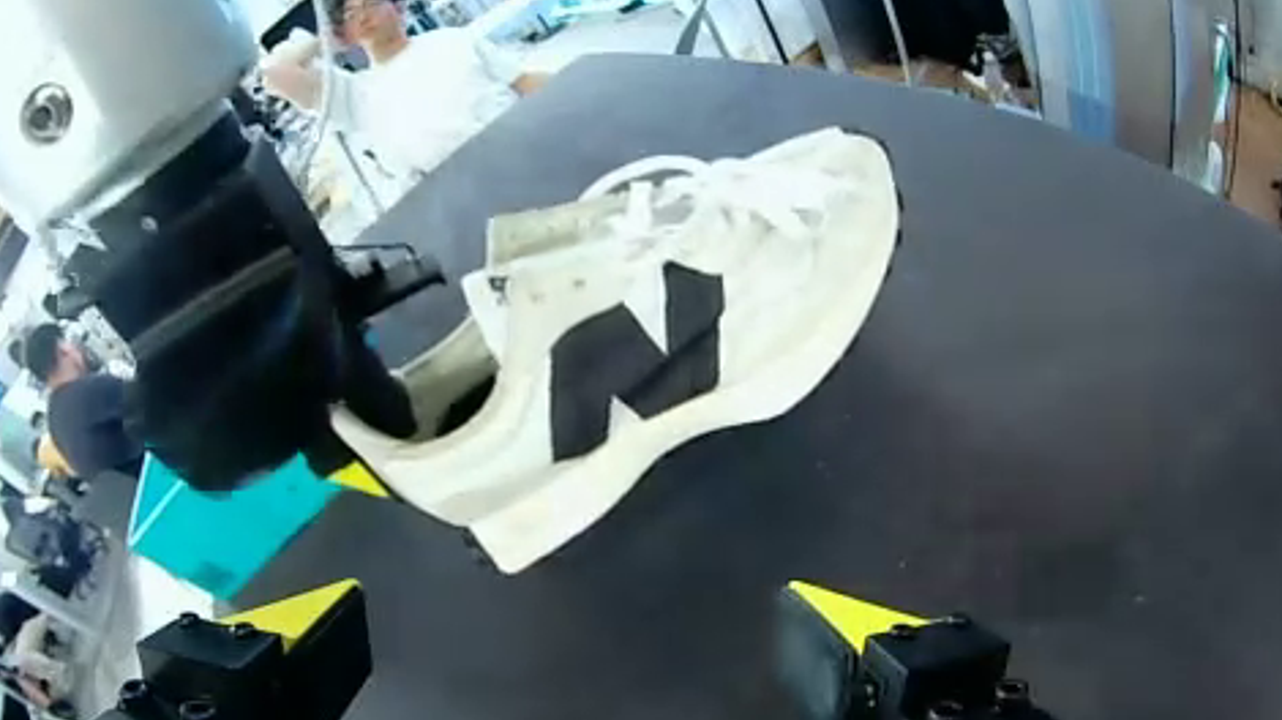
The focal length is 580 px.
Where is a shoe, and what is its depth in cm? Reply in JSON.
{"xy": [656, 312], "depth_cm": 22.7}
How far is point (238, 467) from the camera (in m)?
0.14
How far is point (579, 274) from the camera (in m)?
0.22
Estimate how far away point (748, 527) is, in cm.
31.2
